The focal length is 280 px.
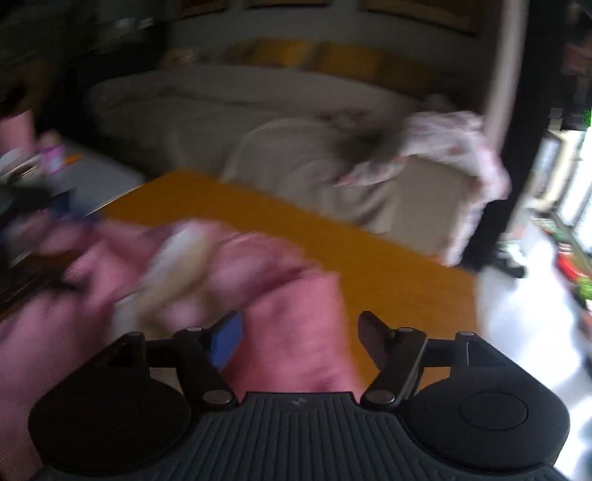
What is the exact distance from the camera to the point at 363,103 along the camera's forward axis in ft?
4.110

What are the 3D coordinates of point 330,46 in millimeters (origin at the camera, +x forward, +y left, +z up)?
(1301, -186, 1215)

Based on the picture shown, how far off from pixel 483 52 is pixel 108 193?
1.720m

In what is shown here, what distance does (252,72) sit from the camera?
59.33 inches

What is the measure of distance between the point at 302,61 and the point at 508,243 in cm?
175.8

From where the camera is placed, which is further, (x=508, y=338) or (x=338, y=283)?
(x=508, y=338)

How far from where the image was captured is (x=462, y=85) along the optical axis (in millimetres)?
965

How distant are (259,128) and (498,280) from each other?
1.484 meters

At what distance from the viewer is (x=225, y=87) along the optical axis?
5.252 feet

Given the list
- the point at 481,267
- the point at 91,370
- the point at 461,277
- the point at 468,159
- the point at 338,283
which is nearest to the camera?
the point at 91,370

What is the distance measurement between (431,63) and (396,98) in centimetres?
35.9

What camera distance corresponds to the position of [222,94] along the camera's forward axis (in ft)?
5.310

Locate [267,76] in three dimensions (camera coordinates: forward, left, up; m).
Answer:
(1.471, 0.196, 1.090)

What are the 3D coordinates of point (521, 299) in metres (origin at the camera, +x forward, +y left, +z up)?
(1.172, -1.258, -0.274)

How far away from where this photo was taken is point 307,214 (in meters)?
0.433

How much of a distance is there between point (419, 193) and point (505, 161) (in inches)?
23.36

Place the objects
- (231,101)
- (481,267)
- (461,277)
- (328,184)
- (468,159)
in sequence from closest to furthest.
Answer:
(461,277)
(468,159)
(328,184)
(481,267)
(231,101)

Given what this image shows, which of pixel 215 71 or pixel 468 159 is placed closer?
pixel 468 159

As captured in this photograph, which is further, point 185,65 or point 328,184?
point 185,65

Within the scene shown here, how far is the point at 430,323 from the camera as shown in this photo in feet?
0.957

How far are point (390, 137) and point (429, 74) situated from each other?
0.782 m

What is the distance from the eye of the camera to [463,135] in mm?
643

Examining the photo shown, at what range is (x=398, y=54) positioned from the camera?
45.96 inches
